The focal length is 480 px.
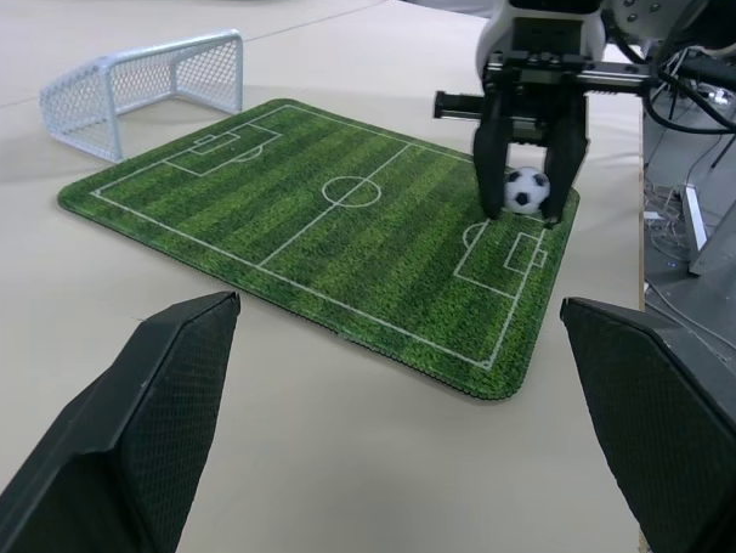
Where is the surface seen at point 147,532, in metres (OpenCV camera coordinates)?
(-0.029, 0.034, 0.063)

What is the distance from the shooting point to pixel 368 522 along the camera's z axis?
0.126 m

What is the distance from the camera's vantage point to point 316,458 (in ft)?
0.459

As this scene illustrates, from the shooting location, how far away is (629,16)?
0.263m

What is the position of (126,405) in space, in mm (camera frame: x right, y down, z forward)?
(-31, 16, 60)

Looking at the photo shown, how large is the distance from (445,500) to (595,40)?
22.4 cm

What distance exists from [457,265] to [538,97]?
10.1 cm

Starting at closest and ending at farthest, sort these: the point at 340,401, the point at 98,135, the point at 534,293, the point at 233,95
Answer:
the point at 340,401, the point at 534,293, the point at 98,135, the point at 233,95

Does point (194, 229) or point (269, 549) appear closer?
point (269, 549)

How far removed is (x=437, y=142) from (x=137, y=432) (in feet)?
1.029

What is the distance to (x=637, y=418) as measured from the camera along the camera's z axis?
75 millimetres

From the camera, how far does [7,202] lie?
0.229 metres

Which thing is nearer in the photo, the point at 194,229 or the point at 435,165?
the point at 194,229

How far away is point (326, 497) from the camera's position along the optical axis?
131 millimetres

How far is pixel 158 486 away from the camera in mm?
64

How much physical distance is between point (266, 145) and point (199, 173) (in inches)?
2.14

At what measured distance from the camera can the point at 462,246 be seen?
235 millimetres

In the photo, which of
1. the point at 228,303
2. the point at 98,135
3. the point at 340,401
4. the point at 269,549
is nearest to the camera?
the point at 228,303

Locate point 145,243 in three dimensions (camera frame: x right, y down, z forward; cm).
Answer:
(-9.9, -1.5, 21.3)

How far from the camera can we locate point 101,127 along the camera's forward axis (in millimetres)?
297

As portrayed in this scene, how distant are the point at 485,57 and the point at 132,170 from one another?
198 mm

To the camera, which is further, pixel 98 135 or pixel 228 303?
pixel 98 135
